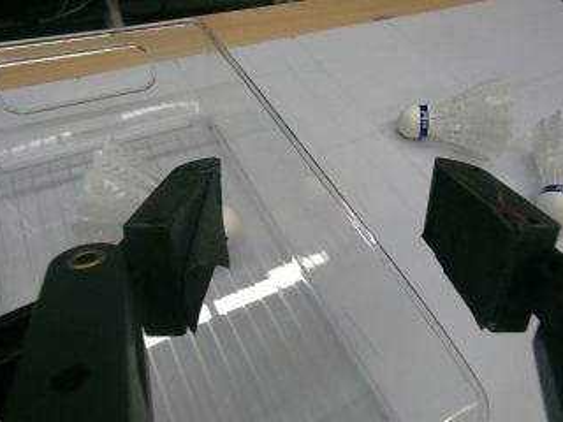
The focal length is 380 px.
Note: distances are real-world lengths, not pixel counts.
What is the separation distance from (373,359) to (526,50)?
409mm

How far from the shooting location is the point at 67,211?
239 millimetres

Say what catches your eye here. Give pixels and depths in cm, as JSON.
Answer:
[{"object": "tray", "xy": [62, 266], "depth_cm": 7.4}]

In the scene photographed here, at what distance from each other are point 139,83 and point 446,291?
281mm

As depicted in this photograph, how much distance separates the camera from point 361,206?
261 mm

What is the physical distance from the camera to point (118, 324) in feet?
0.196

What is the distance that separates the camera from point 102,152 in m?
0.190

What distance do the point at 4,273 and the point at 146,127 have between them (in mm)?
131

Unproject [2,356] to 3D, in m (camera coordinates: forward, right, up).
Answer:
(0.066, -0.046, -0.024)

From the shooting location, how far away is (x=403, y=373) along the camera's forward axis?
0.195 metres

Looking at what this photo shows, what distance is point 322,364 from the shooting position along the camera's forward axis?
19.5 centimetres

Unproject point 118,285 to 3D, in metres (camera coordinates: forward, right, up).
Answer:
(0.068, -0.028, -0.013)

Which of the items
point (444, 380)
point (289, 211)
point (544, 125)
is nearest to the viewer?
point (444, 380)

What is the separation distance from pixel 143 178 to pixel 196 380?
10.2 centimetres

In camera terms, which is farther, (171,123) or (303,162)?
(171,123)

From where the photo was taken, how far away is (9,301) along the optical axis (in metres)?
0.203

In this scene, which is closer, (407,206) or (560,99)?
(407,206)

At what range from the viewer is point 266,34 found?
16.08 inches
